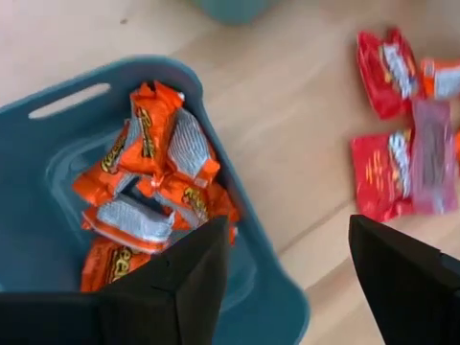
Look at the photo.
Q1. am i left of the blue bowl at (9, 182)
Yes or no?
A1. no

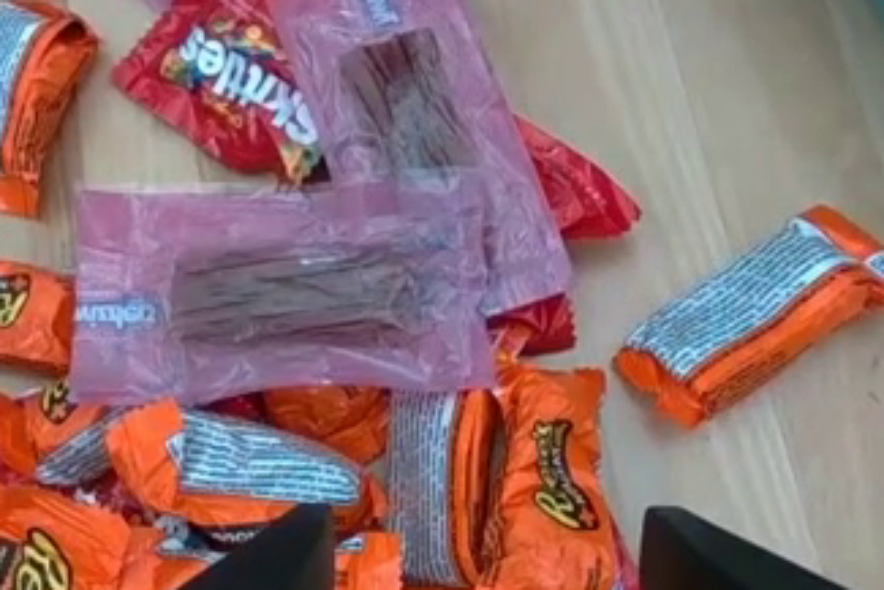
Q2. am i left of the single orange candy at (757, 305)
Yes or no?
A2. yes

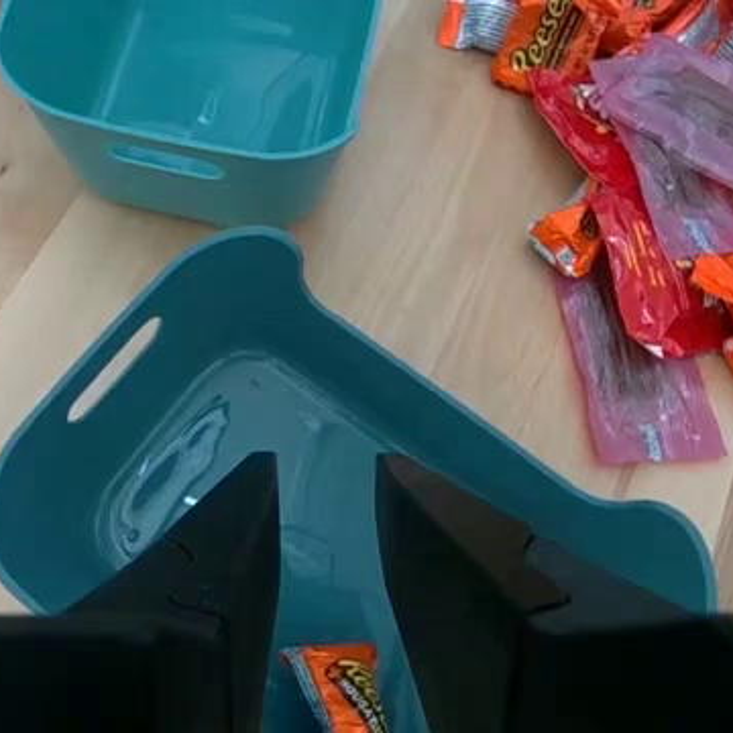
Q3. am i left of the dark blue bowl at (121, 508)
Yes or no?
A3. no

